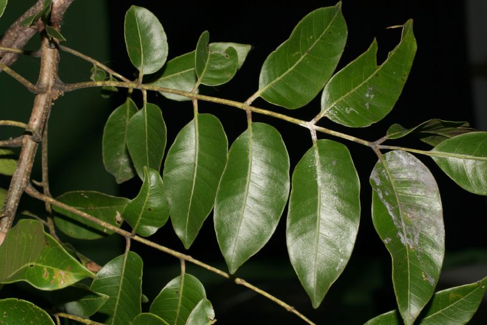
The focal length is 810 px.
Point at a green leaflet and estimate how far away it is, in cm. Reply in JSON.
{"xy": [322, 216], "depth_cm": 40.6}
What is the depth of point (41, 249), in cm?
36.4
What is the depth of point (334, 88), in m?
0.426
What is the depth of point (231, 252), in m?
0.413
